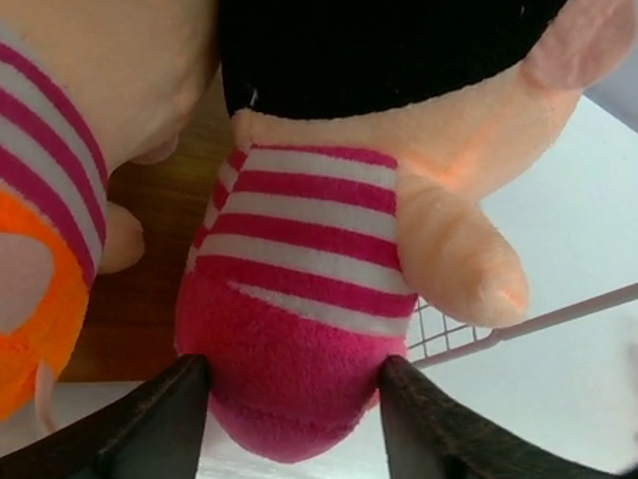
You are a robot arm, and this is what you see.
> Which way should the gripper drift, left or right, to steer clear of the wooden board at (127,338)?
right
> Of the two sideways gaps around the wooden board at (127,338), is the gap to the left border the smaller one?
yes
